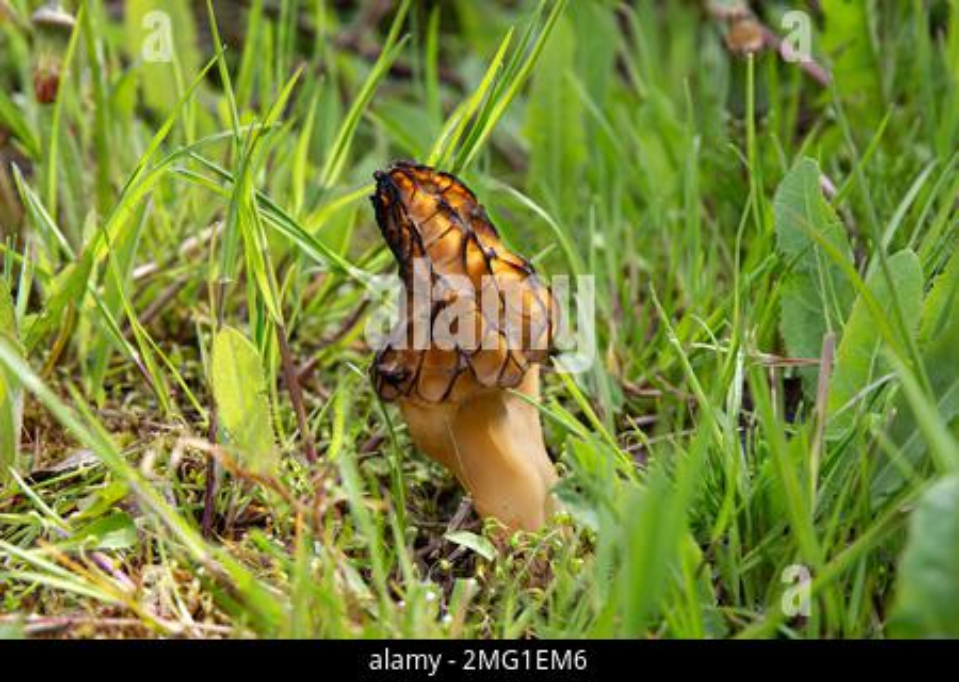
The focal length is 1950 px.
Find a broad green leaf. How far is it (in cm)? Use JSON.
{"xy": [808, 265], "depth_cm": 47.8}
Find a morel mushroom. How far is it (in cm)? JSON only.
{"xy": [465, 346], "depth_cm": 44.7}
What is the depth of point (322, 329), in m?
0.56
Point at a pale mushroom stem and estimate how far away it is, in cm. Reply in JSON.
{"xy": [493, 450], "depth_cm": 45.9}
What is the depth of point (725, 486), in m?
0.43
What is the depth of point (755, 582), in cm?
42.1
